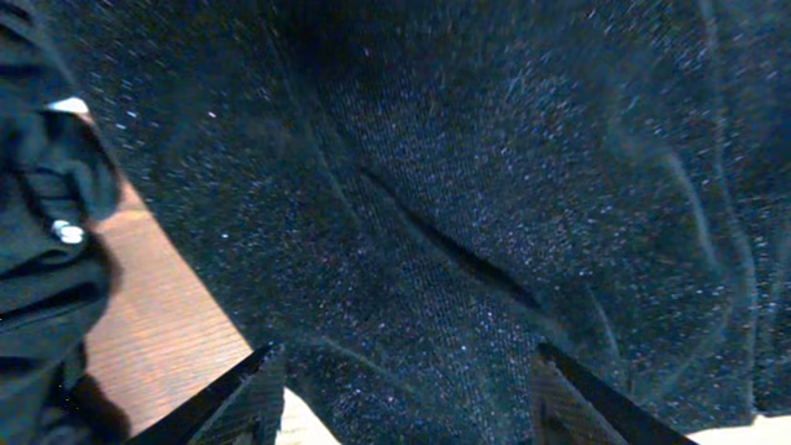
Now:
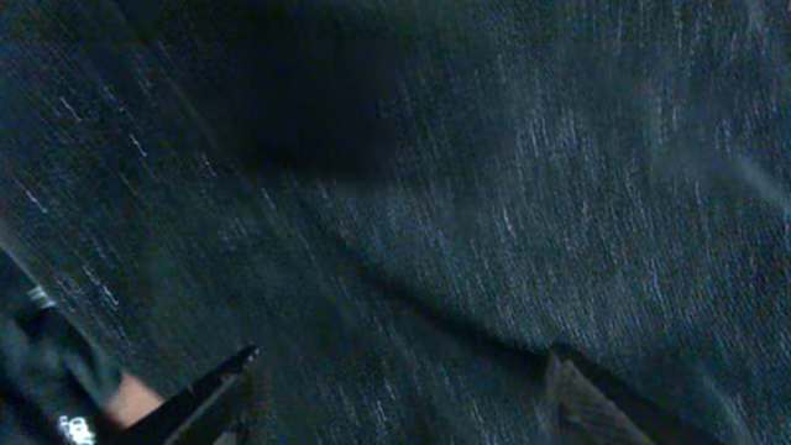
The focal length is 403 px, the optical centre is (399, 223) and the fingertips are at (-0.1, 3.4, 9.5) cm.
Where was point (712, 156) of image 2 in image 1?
[650, 136]
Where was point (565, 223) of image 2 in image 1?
[528, 157]
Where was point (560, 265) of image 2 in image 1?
[515, 189]
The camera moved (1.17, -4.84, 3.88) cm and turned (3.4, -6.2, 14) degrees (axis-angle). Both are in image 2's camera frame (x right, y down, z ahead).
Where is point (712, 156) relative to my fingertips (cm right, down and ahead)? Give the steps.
Match in image 1: (650, 136)
Lens distortion: small
With the camera's turn undone = (650, 136) rotated by (-3.4, 6.2, -14) degrees = (682, 88)
Parallax in y = 88 − 156 = -68 px
Pixels from centre = 88 − 223 = -135 px
Depth = (focal length × move down − pixels from centre × move ahead) / parallax = (403 × (-4.84) − (-135) × 3.88) / (-68) = (-1950.52 − (-523.8)) / (-68) = -1426.72 / (-68) = 21.0 cm
Right of the camera ≈ 16.5 cm
Down from the camera ≈ -3.5 cm
From the fingertips = (right, down, depth) − fingertips = (16.5, -3.5, 21.0) − (-0.1, 3.4, 9.5) = (16.6, -6.9, 11.5) cm
Between the fingers? no
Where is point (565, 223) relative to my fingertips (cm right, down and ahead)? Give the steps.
Match in image 1: (528, 157)
Lens distortion: small
With the camera's turn undone = (528, 157) rotated by (-3.4, 6.2, -14) degrees = (558, 144)
Parallax in y = 144 − 223 = -79 px
Pixels from centre = 144 − 223 = -79 px
Depth = (focal length × move down − pixels from centre × move ahead) / parallax = (403 × (-4.84) − (-79) × 3.88) / (-79) = (-1950.52 − (-306.52)) / (-79) = -1644 / (-79) = 20.8 cm
Right of the camera = (x − centre x) × depth / focal length = (565 − 399) × 20.8 / 403 = 8.6 cm
Down from the camera = (y − centre y) × depth / focal length = (223 − 223) × 20.8 / 403 = 0.0 cm
From the fingertips = (right, down, depth) − fingertips = (8.6, 0.0, 20.8) − (-0.1, 3.4, 9.5) = (8.7, -3.4, 11.3) cm
Between the fingers? no
